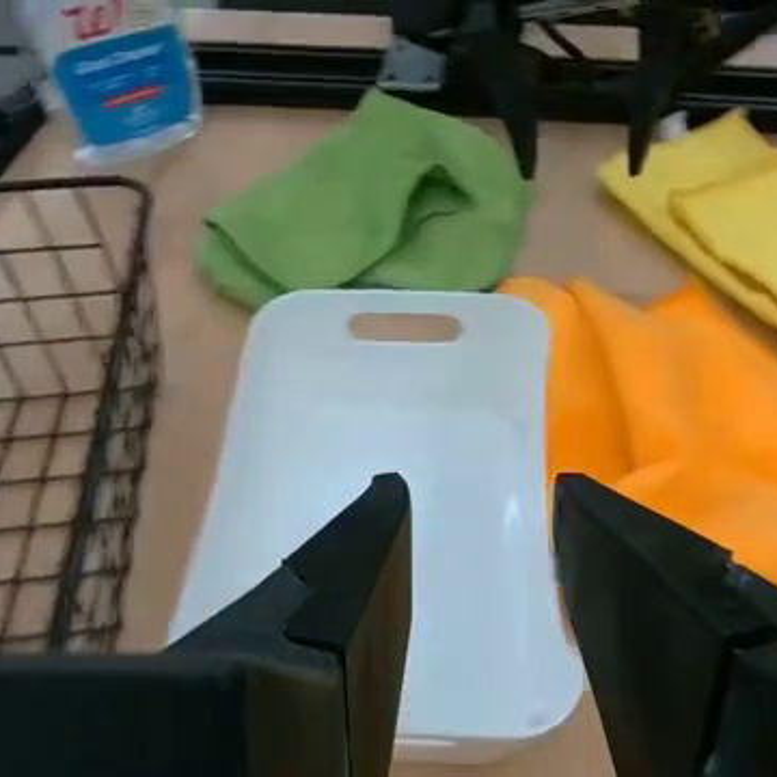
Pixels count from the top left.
the green towel seen at (393, 208) left or right of hand: left
the orange microfiber towel seen at (691, 421) offset from gripper (L/R) (inches; positive means right): 5
the green towel seen at (393, 208) ahead of fingertips along the gripper's pointing direction (inches): 15
the orange microfiber towel seen at (691, 421) forward offset from the fingertips along the gripper's axis (inches): 9
